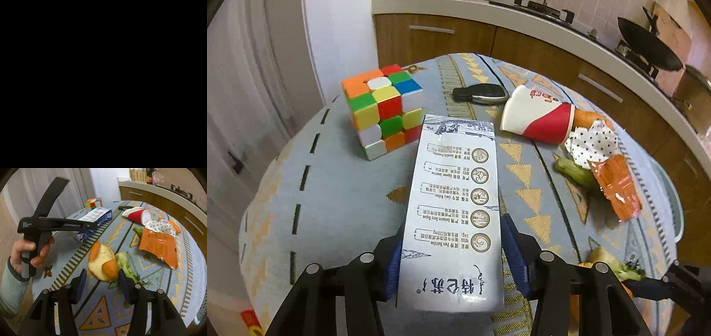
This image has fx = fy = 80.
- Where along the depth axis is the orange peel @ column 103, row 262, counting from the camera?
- Around 5.4 inches.
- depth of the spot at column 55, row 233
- Around 10.3 inches.
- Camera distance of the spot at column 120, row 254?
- Around 5.6 inches.
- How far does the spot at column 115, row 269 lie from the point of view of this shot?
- Around 4.9 inches.
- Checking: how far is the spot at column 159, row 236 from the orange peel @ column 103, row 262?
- Around 5.3 inches.
